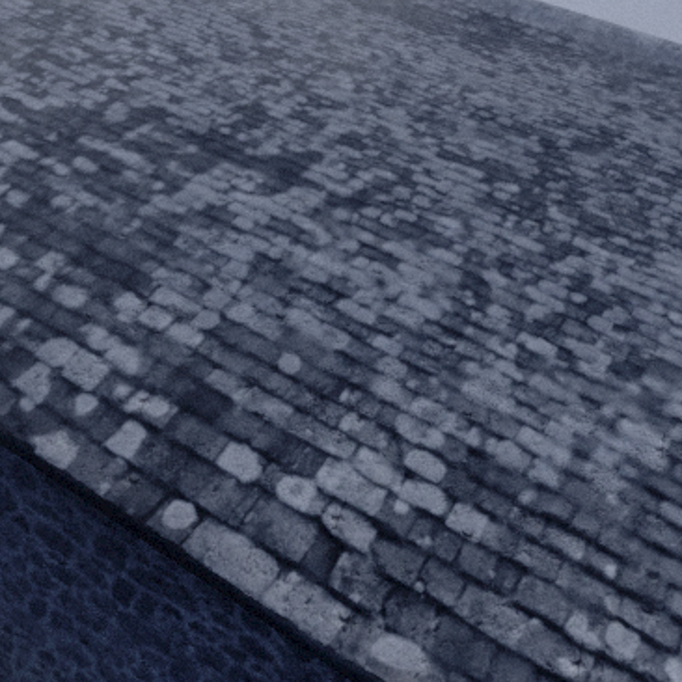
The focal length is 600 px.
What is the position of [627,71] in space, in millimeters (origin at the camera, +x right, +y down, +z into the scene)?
(3922, -3626, 8548)

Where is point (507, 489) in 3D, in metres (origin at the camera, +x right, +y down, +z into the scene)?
(1.30, 1.17, 4.51)

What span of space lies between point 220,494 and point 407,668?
1.83m

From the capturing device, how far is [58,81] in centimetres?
800

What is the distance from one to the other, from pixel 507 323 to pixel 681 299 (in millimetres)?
1762

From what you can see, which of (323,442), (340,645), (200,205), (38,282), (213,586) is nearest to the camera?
(340,645)

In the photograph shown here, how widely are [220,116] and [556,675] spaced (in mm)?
6862

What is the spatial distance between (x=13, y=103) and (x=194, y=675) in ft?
22.6

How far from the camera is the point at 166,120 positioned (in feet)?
24.6

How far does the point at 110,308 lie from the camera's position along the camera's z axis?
18.3ft

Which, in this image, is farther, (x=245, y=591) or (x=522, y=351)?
(x=522, y=351)

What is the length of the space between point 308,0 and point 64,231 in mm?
5808

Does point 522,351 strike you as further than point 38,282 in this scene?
No

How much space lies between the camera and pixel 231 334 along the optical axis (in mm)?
5414

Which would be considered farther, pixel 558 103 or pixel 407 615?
pixel 558 103

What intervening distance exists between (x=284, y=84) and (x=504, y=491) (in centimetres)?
603

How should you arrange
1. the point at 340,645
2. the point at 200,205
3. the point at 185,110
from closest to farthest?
the point at 340,645 < the point at 200,205 < the point at 185,110

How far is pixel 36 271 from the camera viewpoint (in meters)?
5.85

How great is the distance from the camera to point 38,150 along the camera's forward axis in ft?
23.1

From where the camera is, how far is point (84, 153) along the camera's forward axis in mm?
7014

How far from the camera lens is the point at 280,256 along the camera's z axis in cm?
601

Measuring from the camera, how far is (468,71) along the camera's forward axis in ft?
27.7

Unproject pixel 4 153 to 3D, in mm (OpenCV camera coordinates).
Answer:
(-3729, -2033, 6974)
